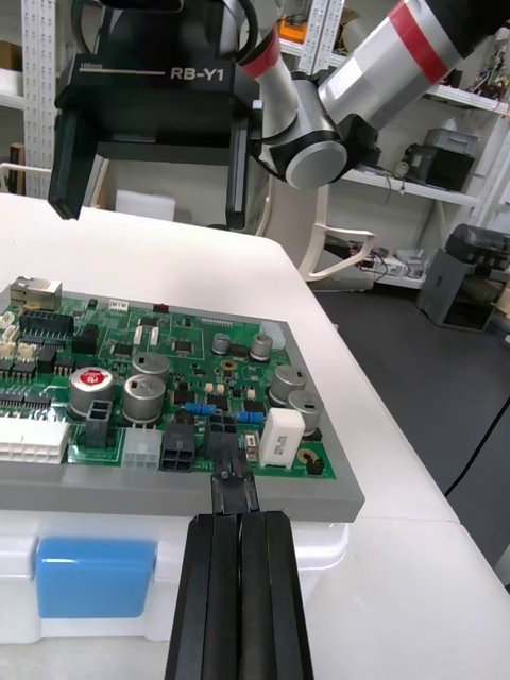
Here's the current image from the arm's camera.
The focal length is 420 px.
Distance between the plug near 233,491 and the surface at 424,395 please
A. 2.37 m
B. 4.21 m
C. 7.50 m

A

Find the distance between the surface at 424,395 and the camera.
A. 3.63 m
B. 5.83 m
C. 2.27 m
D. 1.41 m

C

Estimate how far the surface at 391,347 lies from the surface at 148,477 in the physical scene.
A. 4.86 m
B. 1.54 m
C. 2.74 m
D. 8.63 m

C

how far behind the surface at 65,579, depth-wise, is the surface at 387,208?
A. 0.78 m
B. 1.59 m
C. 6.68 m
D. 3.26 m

D

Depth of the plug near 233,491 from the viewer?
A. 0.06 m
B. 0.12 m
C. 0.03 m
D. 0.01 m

B

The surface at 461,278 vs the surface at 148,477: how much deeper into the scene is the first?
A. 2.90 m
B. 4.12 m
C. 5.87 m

A

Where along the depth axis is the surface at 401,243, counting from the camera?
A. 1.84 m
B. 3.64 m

B

